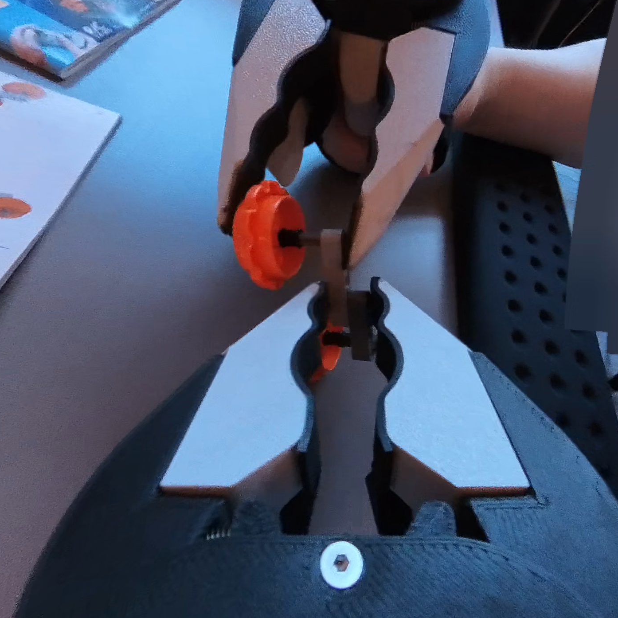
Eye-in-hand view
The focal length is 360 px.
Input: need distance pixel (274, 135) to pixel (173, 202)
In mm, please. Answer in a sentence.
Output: Going straight from pixel (274, 135) to pixel (173, 202) covers 82 millimeters.
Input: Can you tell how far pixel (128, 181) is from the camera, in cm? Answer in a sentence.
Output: Pixel (128, 181) lies at roughly 19.8 centimeters from the camera.
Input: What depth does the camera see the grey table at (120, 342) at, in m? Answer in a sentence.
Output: Along the camera's viewing axis, the grey table at (120, 342) is 0.161 meters out.
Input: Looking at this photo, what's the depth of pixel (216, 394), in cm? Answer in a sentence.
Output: The estimated depth of pixel (216, 394) from the camera is 8.6 centimeters.
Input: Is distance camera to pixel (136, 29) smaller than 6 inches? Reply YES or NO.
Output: NO
